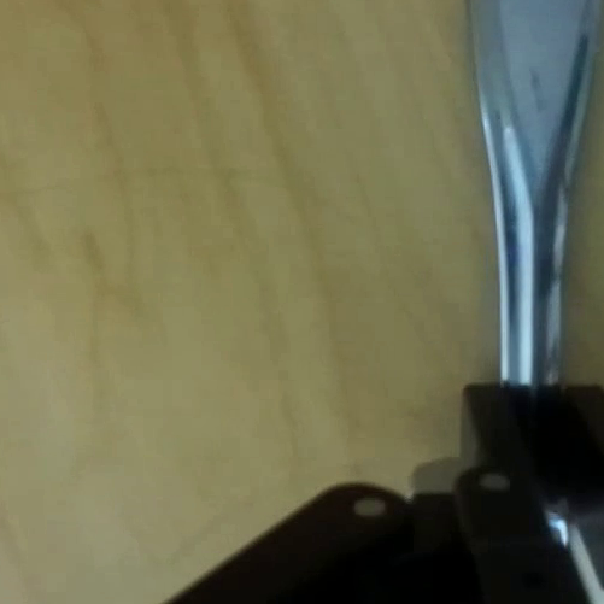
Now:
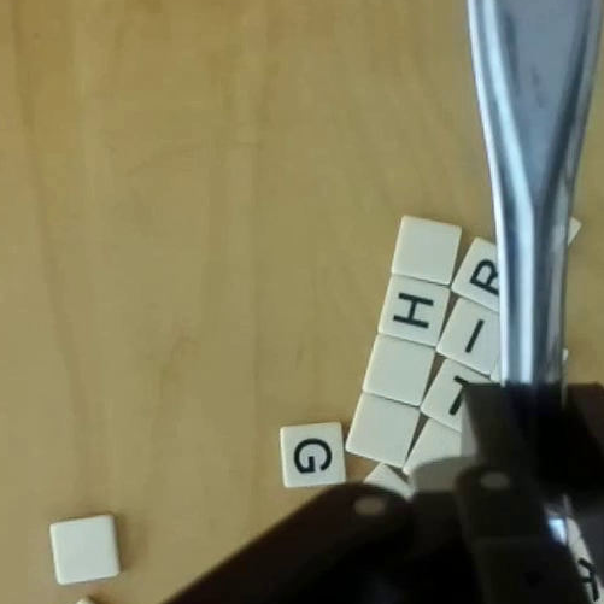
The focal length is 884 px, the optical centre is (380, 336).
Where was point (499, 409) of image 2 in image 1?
on the gripper
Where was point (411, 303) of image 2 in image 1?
out of view
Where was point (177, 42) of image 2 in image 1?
[184, 341]
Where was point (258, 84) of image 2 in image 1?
[328, 373]
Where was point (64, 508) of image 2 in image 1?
out of view
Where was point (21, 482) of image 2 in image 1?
out of view
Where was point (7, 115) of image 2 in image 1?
out of view
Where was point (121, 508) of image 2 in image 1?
out of view
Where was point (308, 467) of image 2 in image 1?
out of view
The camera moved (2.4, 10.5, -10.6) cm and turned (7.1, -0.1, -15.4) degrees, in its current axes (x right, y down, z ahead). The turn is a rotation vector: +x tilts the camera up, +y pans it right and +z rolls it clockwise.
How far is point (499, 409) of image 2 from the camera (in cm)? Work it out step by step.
Same point in image 1: it moves with the camera, so can't triangulate
Estimated depth ≈ 15.6 cm
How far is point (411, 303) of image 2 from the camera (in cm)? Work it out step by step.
Same point in image 1: out of view, so can't triangulate
Estimated depth ≈ 27.3 cm
